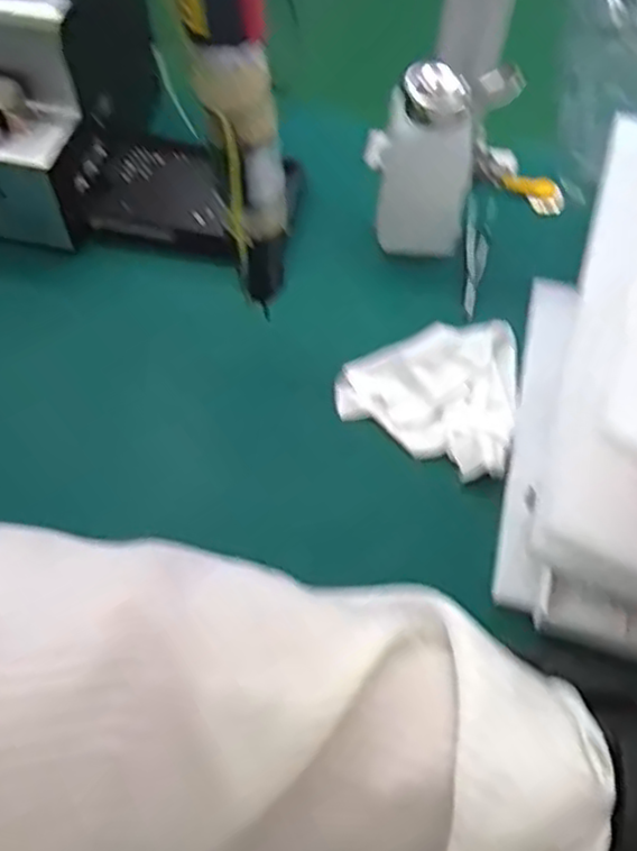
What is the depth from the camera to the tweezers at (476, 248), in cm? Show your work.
Edge pixels: (474, 190), (473, 319)
Actual size across the line of sight ~ 8.8 cm
Size in the image = sqrt((474 - 473)**2 + (319 - 190)**2) = 129 px
Focal length ~ 790 px
Depth = focal length * actual size / size in the image = 790 * 8.8 / 129 = 53.9 cm
